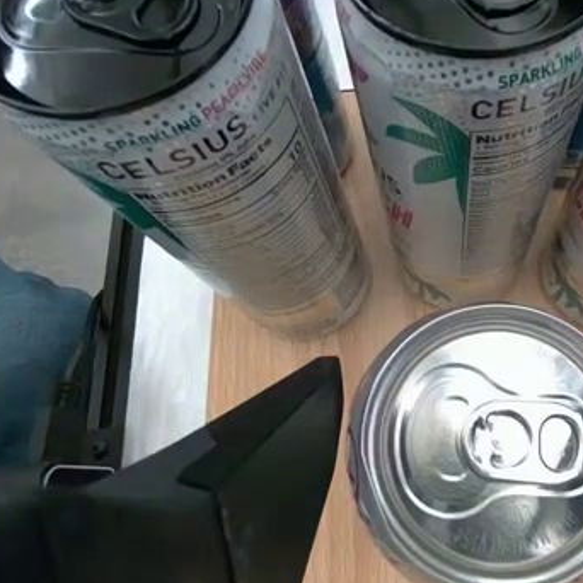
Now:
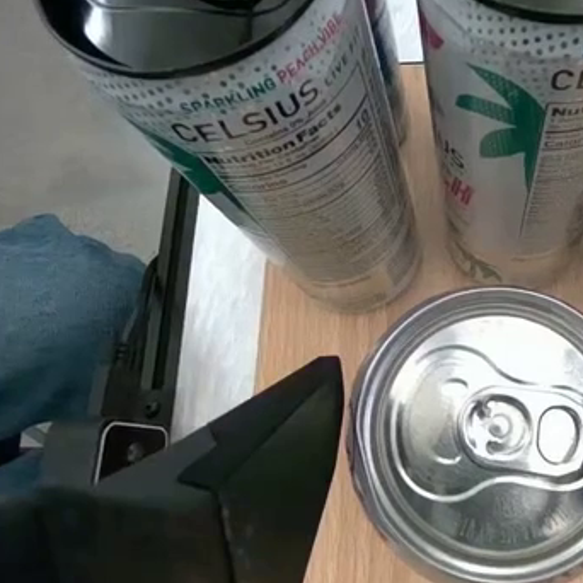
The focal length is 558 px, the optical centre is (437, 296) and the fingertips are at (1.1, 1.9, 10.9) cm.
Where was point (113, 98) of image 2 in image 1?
[35, 138]
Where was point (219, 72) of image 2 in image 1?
[142, 111]
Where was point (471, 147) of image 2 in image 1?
[405, 174]
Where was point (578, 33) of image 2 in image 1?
[492, 66]
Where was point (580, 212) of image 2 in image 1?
[519, 231]
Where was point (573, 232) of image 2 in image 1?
[516, 251]
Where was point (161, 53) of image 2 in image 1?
[85, 93]
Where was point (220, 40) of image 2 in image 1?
[147, 78]
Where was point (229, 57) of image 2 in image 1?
[153, 95]
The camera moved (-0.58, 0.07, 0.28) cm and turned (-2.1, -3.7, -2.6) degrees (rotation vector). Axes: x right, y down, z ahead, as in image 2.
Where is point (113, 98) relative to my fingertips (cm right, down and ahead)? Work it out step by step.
In image 1: (35, 138)
Lens distortion: small, but the point shifts too little to triangulate reliably
Depth by eye ≈ 9.9 cm
Right of the camera = (x - centre x) · depth / focal length = (113 - 437) · 9.9 / 558 = -5.7 cm
Down from the camera = (y - centre y) · depth / focal length = (98 - 296) · 9.9 / 558 = -3.5 cm
Offset = (right, down, depth) - fingertips = (-5.7, -3.5, 9.9) - (1.1, 1.9, 10.9) = (-6.8, -5.4, -1.0) cm
Between the fingers? no
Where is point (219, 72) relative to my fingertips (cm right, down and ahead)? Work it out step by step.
In image 1: (142, 111)
Lens distortion: small
Without the rotation = (142, 111) rotated by (2.1, 3.7, 2.6) degrees = (192, 82)
Parallax in x = 192 - 219 = -27 px
Pixels from centre = 192 - 437 = -245 px
Depth = (focal length · move right - pixels from centre · move ahead) / parallax = (558 · (-0.58) - (-245) · 0.28) / (-27) = (-323.64 - (-68.6)) / (-27) = -255.04 / (-27) = 9.4 cm
Right of the camera = (x - centre x) · depth / focal length = (219 - 437) · 9.4 / 558 = -3.7 cm
Down from the camera = (y - centre y) · depth / focal length = (72 - 296) · 9.4 / 558 = -3.8 cm
Offset = (right, down, depth) - fingertips = (-3.7, -3.8, 9.4) - (1.1, 1.9, 10.9) = (-4.8, -5.7, -1.5) cm
Between the fingers? no
